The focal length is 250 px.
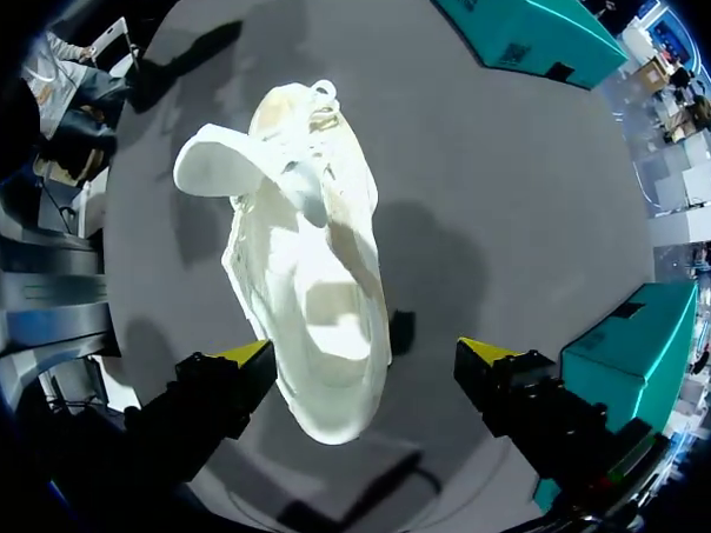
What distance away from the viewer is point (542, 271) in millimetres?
226

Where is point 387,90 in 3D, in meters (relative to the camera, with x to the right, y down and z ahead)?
(0.035, -0.202, 0.232)

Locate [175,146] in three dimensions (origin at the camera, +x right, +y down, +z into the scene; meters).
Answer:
(-0.239, -0.153, 0.237)

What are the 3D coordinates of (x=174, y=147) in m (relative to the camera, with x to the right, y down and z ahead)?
(-0.241, -0.151, 0.237)

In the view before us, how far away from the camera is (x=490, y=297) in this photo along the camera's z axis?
228mm

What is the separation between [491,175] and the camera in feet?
0.75

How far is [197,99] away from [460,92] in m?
0.35

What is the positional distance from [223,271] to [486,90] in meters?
0.39

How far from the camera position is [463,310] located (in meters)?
0.23

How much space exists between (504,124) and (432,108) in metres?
0.10

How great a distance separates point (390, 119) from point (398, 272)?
0.16m

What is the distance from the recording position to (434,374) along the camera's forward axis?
228 mm

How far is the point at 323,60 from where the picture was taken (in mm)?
235

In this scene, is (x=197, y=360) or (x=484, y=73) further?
(x=484, y=73)

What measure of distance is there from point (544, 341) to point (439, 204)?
0.21 metres

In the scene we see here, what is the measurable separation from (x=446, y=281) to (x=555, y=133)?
0.27 m

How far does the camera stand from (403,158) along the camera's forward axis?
0.23 m

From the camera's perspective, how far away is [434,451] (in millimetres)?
226

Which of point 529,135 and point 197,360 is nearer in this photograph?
point 197,360

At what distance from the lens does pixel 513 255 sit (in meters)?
0.23
